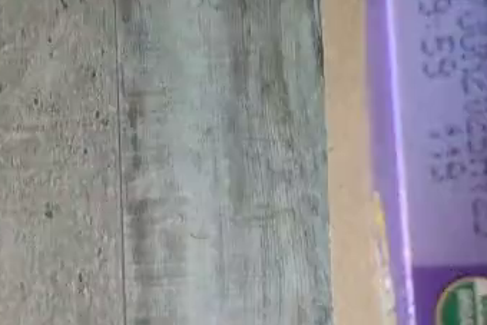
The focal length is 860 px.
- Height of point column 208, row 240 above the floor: 0 centimetres
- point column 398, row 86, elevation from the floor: 27 centimetres
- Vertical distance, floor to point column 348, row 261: 7 centimetres
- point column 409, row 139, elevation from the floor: 27 centimetres
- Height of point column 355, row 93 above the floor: 7 centimetres
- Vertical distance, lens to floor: 38 centimetres
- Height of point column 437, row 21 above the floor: 27 centimetres
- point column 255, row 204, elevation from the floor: 0 centimetres
